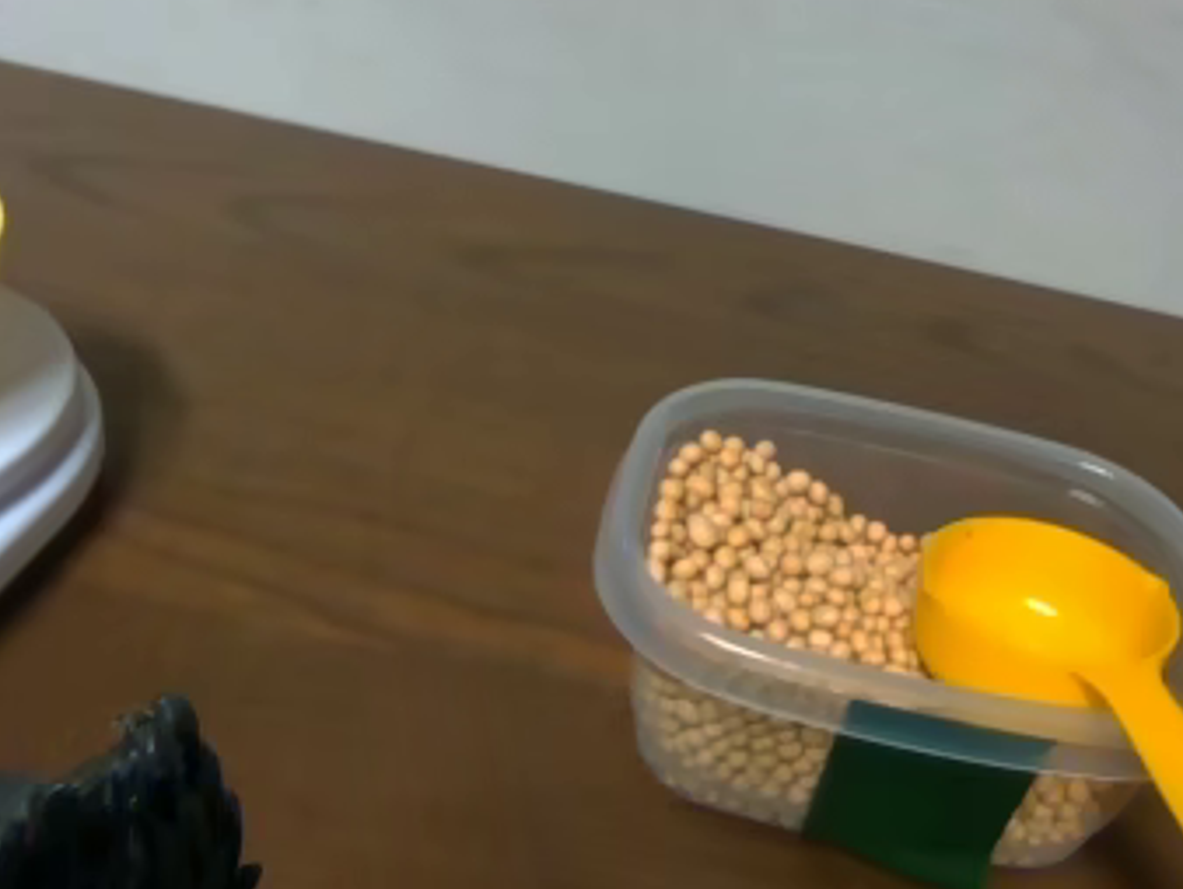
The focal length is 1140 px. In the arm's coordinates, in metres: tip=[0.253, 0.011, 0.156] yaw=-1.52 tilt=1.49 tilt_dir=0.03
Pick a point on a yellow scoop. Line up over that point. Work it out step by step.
Yellow scoop: pixel (1051, 617)
Going straight down, the gripper lands: below the picture
Offset right in the picture ≈ 0.092 m
Offset up in the picture ≈ 0.159 m
Picture right, in the arm's axes = (cos(yaw), sin(yaw)) = (cos(-1.52), sin(-1.52)) = (0.051, -0.999)
Picture up, in the arm's axes = (-sin(yaw), cos(yaw)) = (0.999, 0.051)
Move = offset right × picture right + offset up × picture up = 0.092 × (0.051, -0.999) + 0.159 × (0.999, 0.051) = (0.164, -0.084) m
New position = tip + move = (0.253, 0.011) + (0.164, -0.084) = (0.417, -0.073) m
Length of the move = √(0.164² + (-0.084)²) = 0.184 m
Lined up already (within 0.02 m)? 0.184 ≥ 0.02, so no
